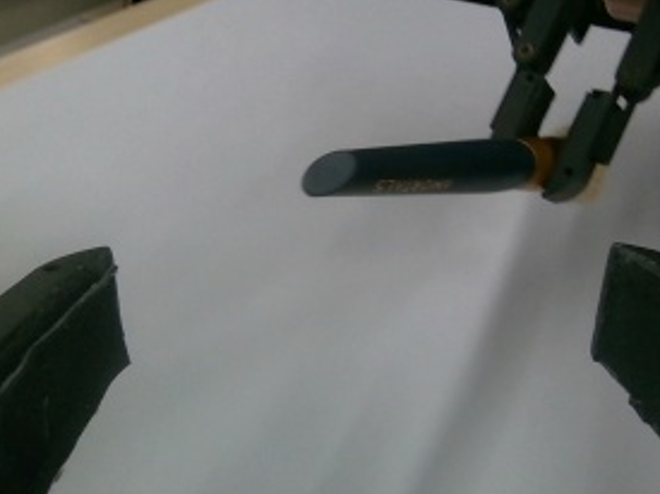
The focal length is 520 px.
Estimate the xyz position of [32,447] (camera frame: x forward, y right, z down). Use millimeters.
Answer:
(66, -39, 26)

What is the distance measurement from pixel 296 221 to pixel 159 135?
127 mm

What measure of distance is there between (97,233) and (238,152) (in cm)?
10.4

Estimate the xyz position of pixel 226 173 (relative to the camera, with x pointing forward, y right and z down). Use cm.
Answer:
(31.4, -6.3, -4.5)

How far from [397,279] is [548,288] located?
0.240 feet

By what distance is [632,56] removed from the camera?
17.2 centimetres

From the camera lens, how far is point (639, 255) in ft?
0.282

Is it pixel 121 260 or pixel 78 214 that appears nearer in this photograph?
pixel 121 260

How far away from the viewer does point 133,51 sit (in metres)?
0.434

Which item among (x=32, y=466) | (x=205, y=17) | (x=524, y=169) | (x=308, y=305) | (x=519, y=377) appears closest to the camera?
(x=32, y=466)

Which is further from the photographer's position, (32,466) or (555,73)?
(555,73)

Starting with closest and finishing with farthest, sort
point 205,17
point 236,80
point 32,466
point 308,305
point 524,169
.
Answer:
point 32,466
point 524,169
point 308,305
point 236,80
point 205,17

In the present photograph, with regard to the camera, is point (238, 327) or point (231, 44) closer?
point (238, 327)

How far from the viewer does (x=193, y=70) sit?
413 millimetres

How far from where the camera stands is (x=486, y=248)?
27.6 cm

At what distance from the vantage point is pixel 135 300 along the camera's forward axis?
9.47 inches

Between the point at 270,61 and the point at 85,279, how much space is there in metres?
0.384

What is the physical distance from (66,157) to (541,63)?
0.907 feet

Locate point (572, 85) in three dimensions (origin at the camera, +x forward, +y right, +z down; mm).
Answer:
(407, 187, -126)

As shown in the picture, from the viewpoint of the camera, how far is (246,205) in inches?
11.58

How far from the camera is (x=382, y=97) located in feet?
1.275

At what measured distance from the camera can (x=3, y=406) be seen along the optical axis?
0.197 ft

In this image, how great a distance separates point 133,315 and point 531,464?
17.5cm
